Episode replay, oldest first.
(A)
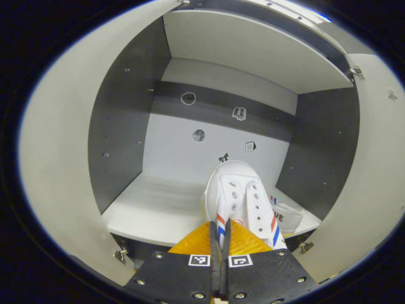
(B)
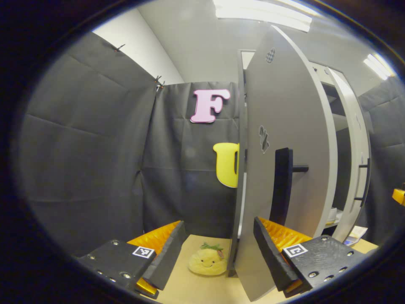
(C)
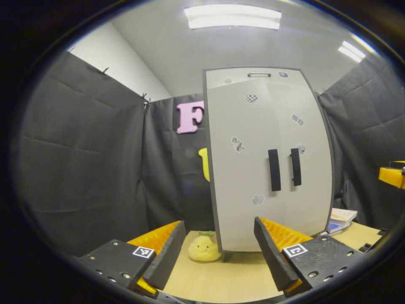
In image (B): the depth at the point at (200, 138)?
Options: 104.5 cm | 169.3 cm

104.5 cm

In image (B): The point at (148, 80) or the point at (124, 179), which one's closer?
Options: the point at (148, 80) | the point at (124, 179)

the point at (124, 179)

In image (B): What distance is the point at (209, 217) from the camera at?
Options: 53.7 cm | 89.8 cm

89.8 cm

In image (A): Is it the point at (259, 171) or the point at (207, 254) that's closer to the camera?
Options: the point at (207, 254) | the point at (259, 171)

the point at (207, 254)

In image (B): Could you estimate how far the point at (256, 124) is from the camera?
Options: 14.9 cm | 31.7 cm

31.7 cm

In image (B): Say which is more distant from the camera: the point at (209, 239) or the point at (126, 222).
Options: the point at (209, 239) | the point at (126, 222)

the point at (209, 239)

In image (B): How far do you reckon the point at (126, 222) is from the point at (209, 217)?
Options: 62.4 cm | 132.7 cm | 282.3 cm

62.4 cm

